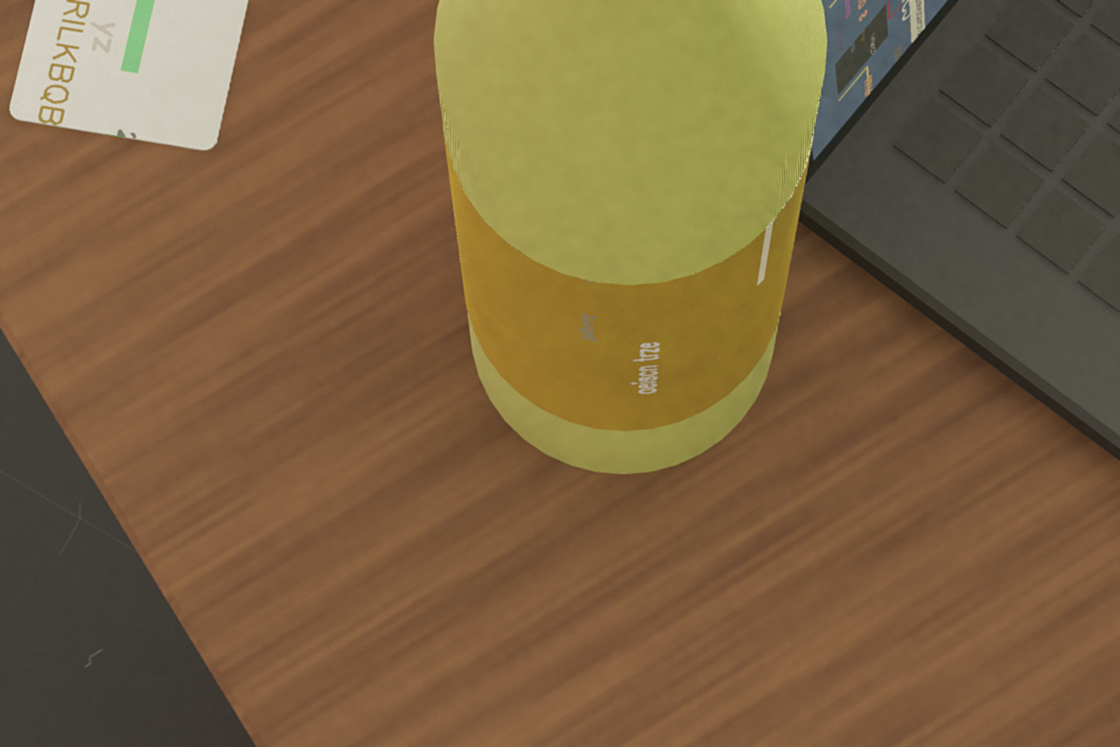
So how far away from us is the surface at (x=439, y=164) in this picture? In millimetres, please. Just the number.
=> 802
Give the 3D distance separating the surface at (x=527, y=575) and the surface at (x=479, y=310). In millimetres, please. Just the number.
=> 87
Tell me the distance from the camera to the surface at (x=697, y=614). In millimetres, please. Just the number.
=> 768
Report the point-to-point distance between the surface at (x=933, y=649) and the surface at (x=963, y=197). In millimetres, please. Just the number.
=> 113
